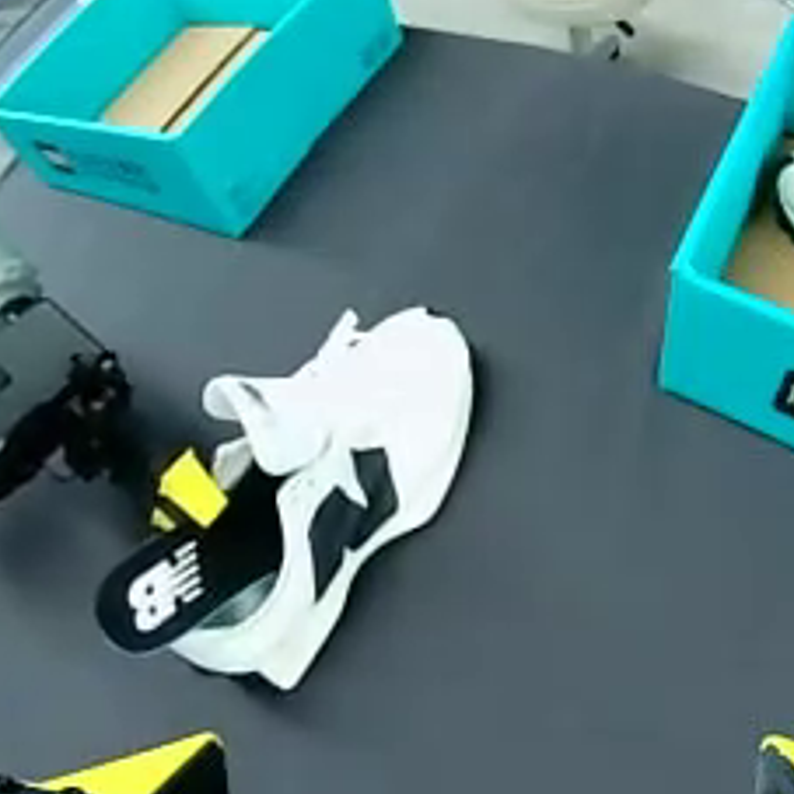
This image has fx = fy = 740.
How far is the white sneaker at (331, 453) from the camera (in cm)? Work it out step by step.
Actual span ≈ 25.0 cm
Edge pixels: (303, 675), (349, 311)
Apparent span = √((349 - 303)² + (675 - 311)²) = 367 px
Depth = focal length · actual span / apparent span = 740 · 25.0 / 367 = 50.4 cm
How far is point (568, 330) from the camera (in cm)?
54.5
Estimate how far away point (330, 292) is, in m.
0.591
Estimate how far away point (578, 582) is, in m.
0.483
